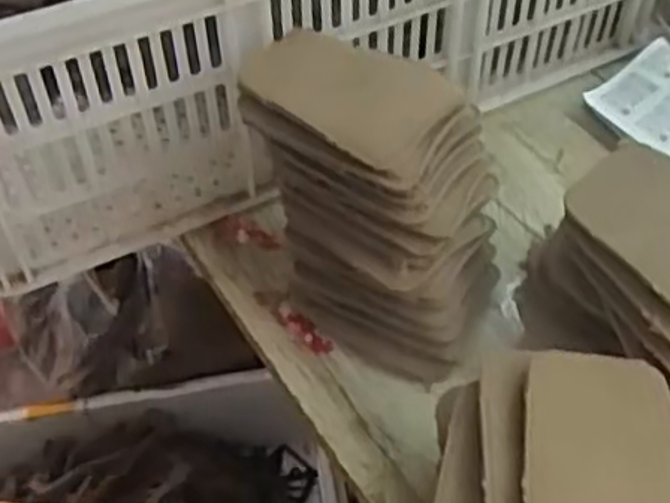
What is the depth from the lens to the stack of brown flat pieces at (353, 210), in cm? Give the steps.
Edges: (337, 39), (429, 387)
Physical size parallel to the image plane ≈ 21.8 cm
Size in pixels = √((429 - 337)² + (387 - 39)²) = 360 px
Focal length ≈ 920 px
Depth = focal length · physical size / size in pixels = 920 · 21.8 / 360 = 55.7 cm
